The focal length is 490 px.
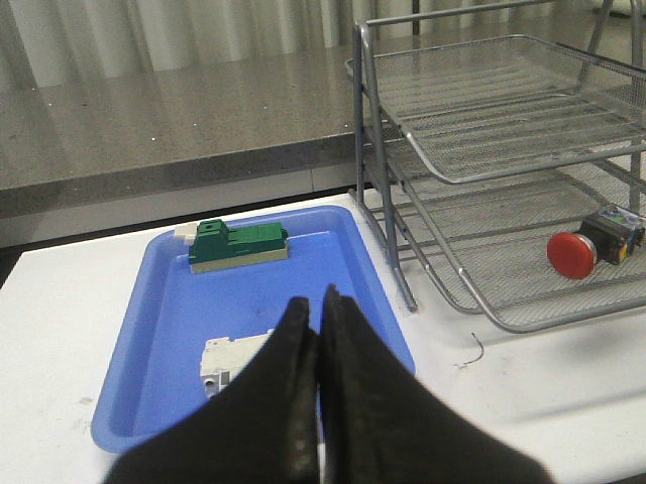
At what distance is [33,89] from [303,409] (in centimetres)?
132.0

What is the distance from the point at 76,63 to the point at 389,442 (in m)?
1.350

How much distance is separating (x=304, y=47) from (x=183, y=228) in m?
0.813

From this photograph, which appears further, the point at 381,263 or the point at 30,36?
the point at 30,36

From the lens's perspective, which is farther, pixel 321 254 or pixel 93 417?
pixel 321 254

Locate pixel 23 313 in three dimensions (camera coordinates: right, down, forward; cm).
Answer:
(-34.4, 10.7, 57.3)

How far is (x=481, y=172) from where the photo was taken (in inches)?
16.40

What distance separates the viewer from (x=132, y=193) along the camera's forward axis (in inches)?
27.24

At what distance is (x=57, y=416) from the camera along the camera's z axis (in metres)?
0.436

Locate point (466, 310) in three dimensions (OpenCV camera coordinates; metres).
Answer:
(0.127, 0.080, 0.441)

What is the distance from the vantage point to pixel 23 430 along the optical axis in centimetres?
42.8

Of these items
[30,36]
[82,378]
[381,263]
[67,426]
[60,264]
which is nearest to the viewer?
[67,426]

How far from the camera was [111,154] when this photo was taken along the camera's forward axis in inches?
28.68

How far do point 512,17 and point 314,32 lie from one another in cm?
54.1

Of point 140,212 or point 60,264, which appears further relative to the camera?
point 140,212

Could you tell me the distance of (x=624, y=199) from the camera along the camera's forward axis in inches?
22.58

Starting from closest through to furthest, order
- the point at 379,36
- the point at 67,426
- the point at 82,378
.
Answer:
the point at 67,426 → the point at 82,378 → the point at 379,36

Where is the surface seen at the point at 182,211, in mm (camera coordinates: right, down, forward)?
(-206, -12, 722)

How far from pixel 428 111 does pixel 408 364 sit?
0.968 ft

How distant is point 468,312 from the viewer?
440 mm

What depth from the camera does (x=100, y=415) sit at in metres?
0.394

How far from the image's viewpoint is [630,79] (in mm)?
512

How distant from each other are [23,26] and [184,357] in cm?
100.6
